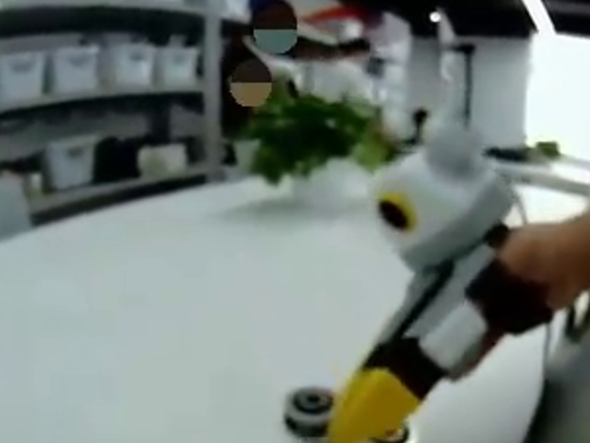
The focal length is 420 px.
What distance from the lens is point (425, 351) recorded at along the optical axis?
0.188 metres

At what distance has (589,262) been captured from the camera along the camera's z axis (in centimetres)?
22.2

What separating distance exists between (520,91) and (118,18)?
14.806ft

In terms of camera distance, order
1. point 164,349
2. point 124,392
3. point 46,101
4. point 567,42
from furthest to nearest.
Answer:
1. point 567,42
2. point 46,101
3. point 164,349
4. point 124,392

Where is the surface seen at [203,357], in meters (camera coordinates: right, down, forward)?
(-0.088, 0.125, 0.372)

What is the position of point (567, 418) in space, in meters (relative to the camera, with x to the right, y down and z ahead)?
(0.216, 0.143, 0.250)

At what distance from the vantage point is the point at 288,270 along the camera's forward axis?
60.2 cm

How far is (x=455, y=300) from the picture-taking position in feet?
0.642

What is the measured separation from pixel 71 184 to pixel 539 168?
11.386ft

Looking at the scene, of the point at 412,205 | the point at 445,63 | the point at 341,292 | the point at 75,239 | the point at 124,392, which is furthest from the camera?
the point at 445,63

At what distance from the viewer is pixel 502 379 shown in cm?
32.1

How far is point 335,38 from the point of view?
11.709ft

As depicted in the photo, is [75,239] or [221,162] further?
[221,162]

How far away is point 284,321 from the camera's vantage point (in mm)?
442

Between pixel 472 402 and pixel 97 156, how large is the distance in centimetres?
246.9

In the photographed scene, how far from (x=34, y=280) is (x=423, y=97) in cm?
521.3

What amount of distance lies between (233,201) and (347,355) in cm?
82.3

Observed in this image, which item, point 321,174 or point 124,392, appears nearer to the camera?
point 124,392

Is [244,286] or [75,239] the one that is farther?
[75,239]

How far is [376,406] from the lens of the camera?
183 millimetres

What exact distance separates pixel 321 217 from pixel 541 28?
5.025 m

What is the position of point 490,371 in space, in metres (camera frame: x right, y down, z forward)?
(0.180, 0.130, 0.334)

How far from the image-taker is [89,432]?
263mm
